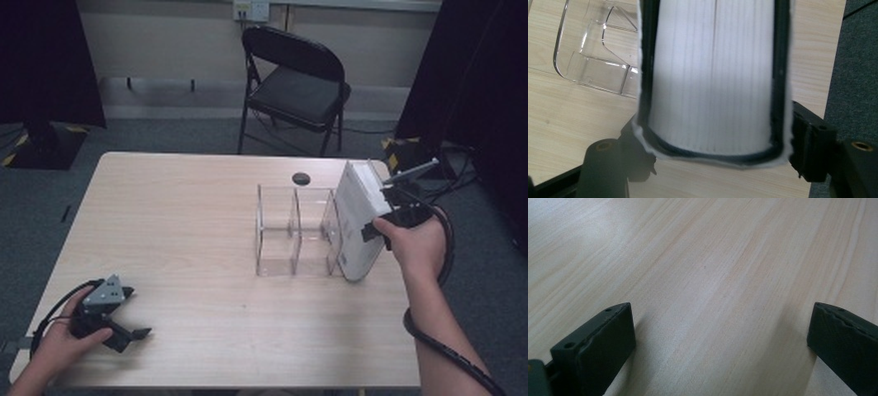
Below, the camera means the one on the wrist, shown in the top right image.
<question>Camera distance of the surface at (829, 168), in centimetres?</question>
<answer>7.1 cm</answer>
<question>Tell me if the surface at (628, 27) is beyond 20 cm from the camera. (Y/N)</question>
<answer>Y</answer>
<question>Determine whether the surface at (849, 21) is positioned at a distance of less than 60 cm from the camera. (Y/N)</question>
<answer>N</answer>
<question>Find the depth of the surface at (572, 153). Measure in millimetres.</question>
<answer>266 mm</answer>
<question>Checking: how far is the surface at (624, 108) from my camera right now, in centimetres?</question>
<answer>26.7 cm</answer>
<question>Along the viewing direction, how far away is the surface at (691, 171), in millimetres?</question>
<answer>254 mm</answer>
